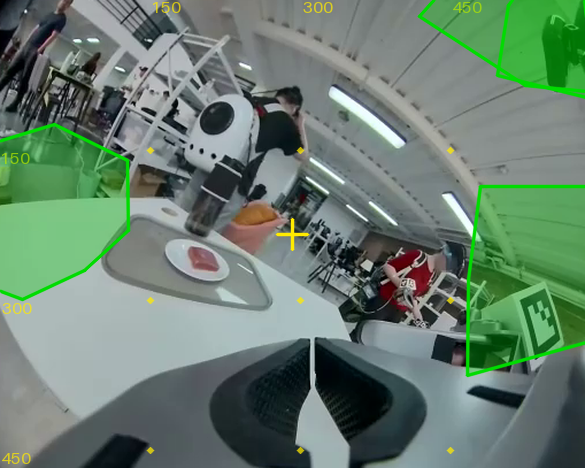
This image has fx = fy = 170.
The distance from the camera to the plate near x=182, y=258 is 36 cm.
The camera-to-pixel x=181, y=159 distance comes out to 201 cm.
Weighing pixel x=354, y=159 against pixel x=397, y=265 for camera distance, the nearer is pixel x=397, y=265.
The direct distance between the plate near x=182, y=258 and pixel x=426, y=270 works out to 147 cm.
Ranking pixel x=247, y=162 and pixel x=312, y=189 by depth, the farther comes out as pixel x=312, y=189.
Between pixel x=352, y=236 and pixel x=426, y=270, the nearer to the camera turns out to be pixel x=426, y=270.
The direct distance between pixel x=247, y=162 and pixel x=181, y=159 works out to 164 cm.
